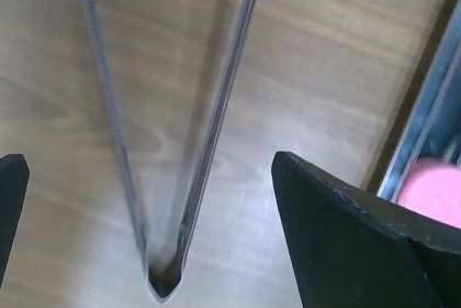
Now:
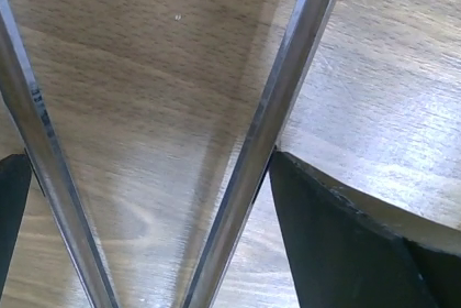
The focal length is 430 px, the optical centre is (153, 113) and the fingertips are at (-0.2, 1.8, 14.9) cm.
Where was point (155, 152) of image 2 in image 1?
[167, 88]
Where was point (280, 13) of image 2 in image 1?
out of view
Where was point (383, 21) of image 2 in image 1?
[297, 4]
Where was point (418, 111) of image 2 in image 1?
[327, 60]
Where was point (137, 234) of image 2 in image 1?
[155, 151]
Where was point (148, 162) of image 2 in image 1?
[162, 95]
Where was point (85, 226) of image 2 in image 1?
[122, 145]
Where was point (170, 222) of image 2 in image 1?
[176, 141]
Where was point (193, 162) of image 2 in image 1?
[191, 94]
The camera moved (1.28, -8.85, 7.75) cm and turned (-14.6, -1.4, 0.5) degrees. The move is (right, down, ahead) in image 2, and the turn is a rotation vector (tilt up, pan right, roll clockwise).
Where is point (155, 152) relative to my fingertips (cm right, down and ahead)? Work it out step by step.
In image 1: (167, 88)
Lens distortion: small
Without the rotation = (167, 88) rotated by (14.6, 1.4, -0.5) degrees = (178, -26)
Shift in y = -26 - 152 = -178 px
Pixels from centre = -26 - 113 = -139 px
Depth = (focal length · move down - pixels from centre · move ahead) / shift = (430 · (-8.85) - (-139) · 7.75) / (-178) = (-3805.5 - (-1077.25)) / (-178) = -2728.25 / (-178) = 15.3 cm
Right of the camera = (x - centre x) · depth / focal length = (155 - 153) · 15.3 / 430 = 0.1 cm
Down from the camera = (y - centre y) · depth / focal length = (152 - 113) · 15.3 / 430 = 1.4 cm
Offset = (right, down, depth) - fingertips = (0.1, 1.4, 15.3) - (-0.2, 1.8, 14.9) = (0.3, -0.4, 0.4) cm
Between the fingers? maybe
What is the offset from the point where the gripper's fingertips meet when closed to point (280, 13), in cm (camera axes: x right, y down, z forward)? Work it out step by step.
In image 1: out of view, so can't triangulate
Estimated depth ≈ 13.1 cm
Right of the camera = (x - centre x) · depth / focal length = (280 - 153) · 13.1 / 430 = 3.9 cm
Down from the camera = (y - centre y) · depth / focal length = (13 - 113) · 13.1 / 430 = -3.0 cm
Offset = (right, down, depth) - fingertips = (3.9, -3.0, 13.1) - (-0.2, 1.8, 14.9) = (4.1, -4.8, -1.8) cm
Between the fingers? no
